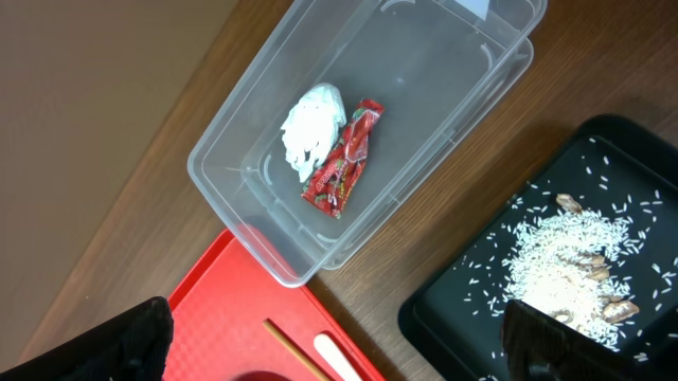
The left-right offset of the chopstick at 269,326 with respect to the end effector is 3.3 inches to the left.
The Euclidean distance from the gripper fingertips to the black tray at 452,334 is 12.1 inches.
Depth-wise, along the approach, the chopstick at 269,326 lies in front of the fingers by 9.8 inches.
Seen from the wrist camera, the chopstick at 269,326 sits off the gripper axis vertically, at 10.4 inches down.
